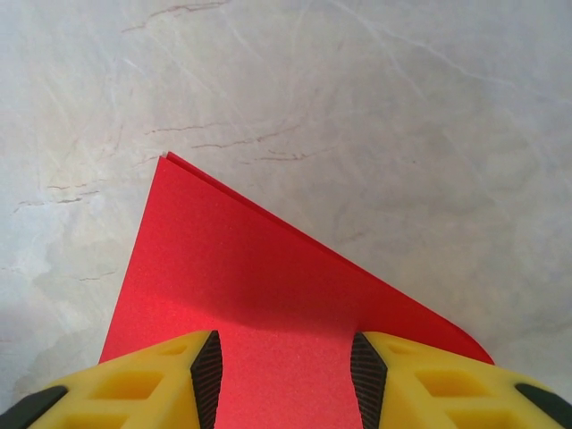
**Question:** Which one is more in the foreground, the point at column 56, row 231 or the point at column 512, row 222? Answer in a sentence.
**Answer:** The nearer one is the point at column 512, row 222.

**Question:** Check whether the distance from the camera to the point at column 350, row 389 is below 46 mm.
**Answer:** no

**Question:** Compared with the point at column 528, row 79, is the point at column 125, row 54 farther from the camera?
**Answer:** yes

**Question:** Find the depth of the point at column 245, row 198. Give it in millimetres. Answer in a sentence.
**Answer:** It's roughly 90 mm from the lens.

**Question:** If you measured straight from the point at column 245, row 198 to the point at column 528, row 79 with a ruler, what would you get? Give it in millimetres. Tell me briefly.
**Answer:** Around 64 mm, point to point.

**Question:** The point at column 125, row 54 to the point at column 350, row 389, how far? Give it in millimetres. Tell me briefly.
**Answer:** Close to 108 mm.

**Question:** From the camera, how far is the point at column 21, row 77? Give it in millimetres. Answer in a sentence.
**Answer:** It's roughly 101 mm from the lens.

